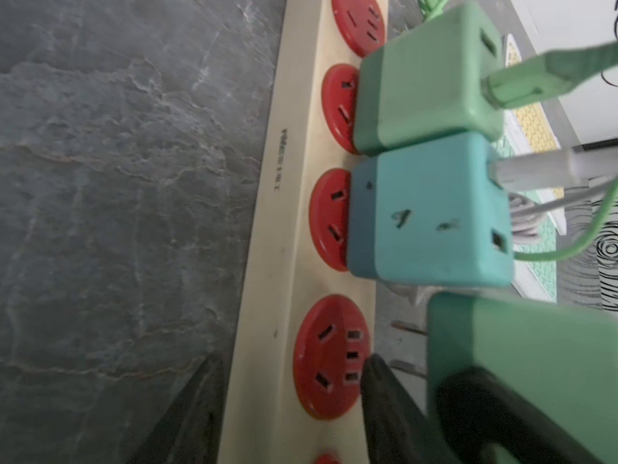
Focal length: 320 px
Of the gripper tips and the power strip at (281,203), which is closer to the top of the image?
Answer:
The power strip at (281,203)
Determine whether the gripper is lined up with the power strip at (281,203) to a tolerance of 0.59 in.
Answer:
Nope
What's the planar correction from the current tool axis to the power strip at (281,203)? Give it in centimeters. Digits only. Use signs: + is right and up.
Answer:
-0.5, 2.9
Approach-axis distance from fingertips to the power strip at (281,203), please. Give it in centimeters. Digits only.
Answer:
4.0
